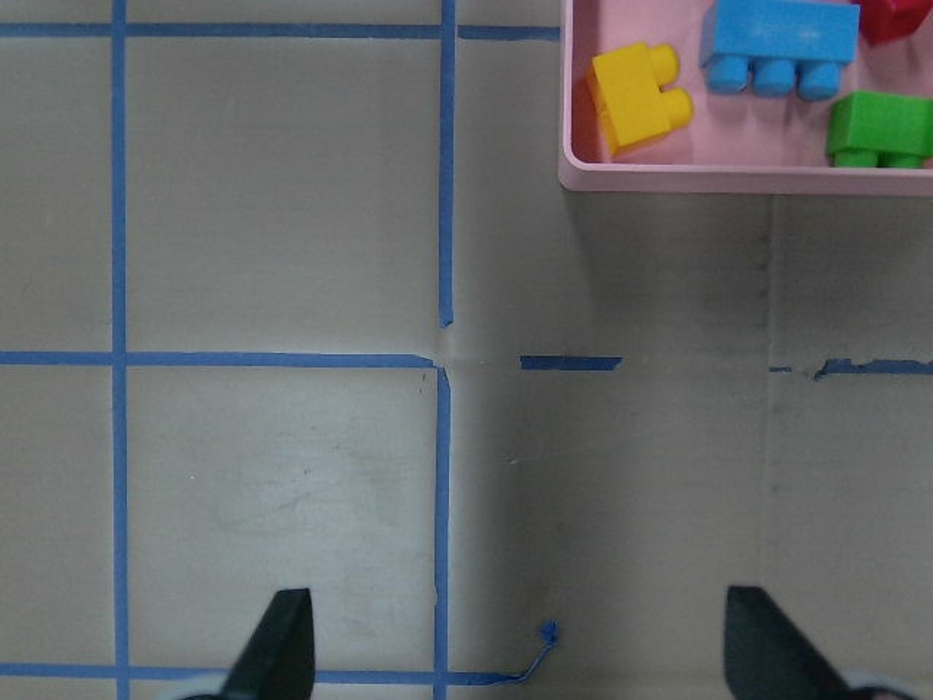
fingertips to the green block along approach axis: 31.8 cm
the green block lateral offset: right 26.1 cm
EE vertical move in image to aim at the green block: up
